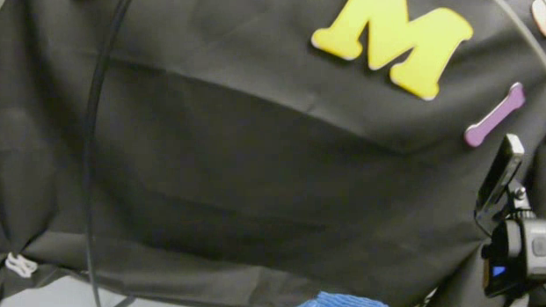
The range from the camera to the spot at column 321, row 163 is 0.628 meters.
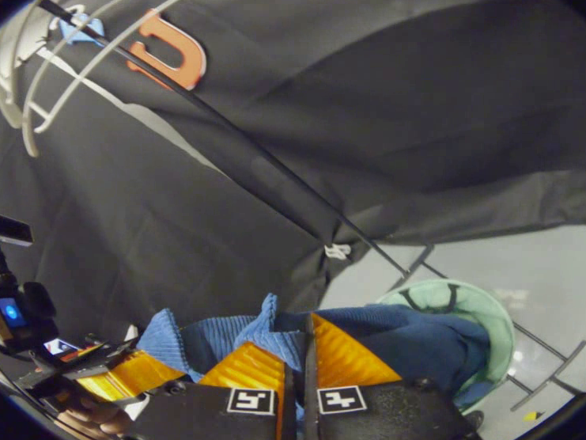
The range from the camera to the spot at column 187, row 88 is 0.581 meters.
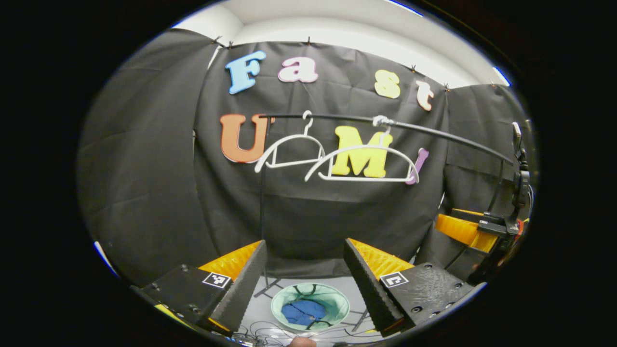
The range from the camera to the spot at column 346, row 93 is 0.660 meters.
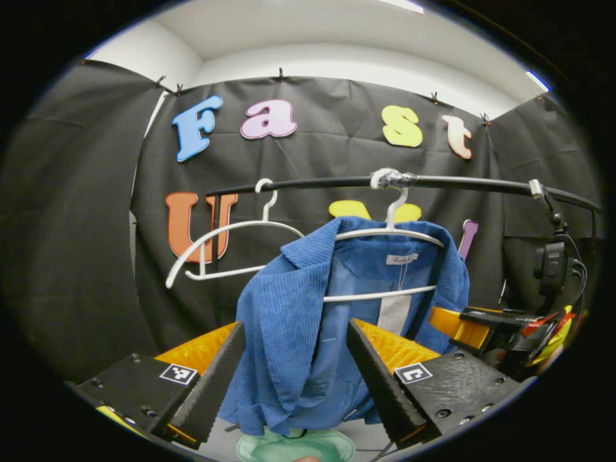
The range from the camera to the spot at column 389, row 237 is 0.231 meters.
